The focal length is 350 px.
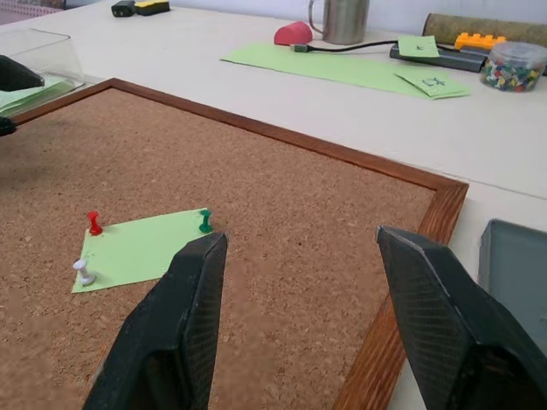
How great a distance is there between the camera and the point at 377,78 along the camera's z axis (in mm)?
435

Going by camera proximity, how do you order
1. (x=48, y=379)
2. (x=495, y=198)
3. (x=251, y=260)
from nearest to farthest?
(x=48, y=379)
(x=251, y=260)
(x=495, y=198)

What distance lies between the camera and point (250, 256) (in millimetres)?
193

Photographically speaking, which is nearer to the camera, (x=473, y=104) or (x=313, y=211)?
(x=313, y=211)

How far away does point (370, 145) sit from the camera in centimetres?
30.7

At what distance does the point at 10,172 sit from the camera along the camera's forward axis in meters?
0.259

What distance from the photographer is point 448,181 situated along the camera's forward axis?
24.1cm

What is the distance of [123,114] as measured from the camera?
1.087 feet

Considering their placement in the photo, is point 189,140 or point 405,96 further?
point 405,96

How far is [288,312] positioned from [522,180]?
0.736 feet

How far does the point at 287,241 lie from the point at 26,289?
14.3cm

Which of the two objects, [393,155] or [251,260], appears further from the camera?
[393,155]

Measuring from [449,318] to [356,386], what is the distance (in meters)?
0.091

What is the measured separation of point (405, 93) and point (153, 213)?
1.044ft

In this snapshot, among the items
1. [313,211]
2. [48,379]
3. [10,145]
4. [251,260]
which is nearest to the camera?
[48,379]

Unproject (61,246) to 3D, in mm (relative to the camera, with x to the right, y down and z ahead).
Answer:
(-126, 24, 201)

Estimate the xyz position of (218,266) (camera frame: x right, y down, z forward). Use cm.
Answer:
(-1.5, 1.7, 9.4)

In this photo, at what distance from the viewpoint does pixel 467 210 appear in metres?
0.242

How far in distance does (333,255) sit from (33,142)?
10.81 inches

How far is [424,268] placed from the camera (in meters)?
0.074

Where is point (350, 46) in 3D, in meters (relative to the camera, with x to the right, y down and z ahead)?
(0.122, -0.250, 0.541)

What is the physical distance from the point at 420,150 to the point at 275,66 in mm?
251

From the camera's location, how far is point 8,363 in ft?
0.485
